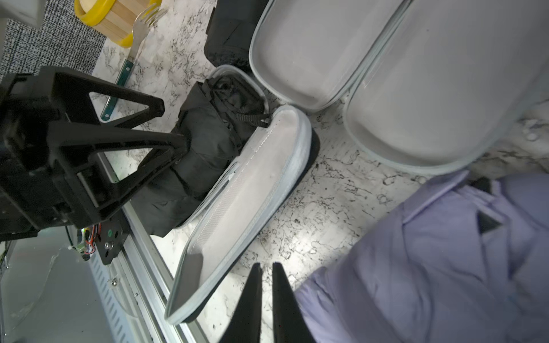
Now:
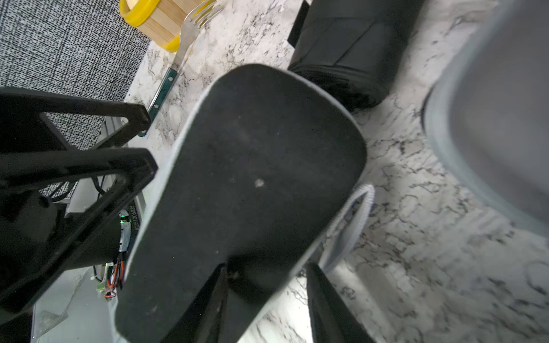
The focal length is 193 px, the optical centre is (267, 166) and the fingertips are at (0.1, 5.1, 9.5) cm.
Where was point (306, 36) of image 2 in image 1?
[212, 29]
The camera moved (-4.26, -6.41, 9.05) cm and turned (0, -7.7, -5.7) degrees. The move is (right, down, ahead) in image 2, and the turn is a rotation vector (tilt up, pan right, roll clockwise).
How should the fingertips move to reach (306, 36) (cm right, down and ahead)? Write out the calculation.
Same point in image 1: (212, 29)
Lens distortion: small
Corrected for the turn = (212, 29) rotated by (0, 7.7, 5.7) degrees = (253, 29)
Parallax in x = 253 − 306 = -53 px
Pixels from centre = 253 − 267 = -14 px
Depth = (focal length × move right − pixels from centre × move ahead) ÷ parallax = (193 × (-4.26) − (-14) × 9.05) ÷ (-53) = (-822.18 − (-126.7)) ÷ (-53) = -695.48 ÷ (-53) = 13.1 cm
Right of the camera ≈ 2.7 cm
Down from the camera ≈ -8.2 cm
From the fingertips = (right, down, depth) − fingertips = (2.7, -8.2, 13.1) − (0.1, 5.1, 9.5) = (2.6, -13.3, 3.6) cm
Between the fingers? no
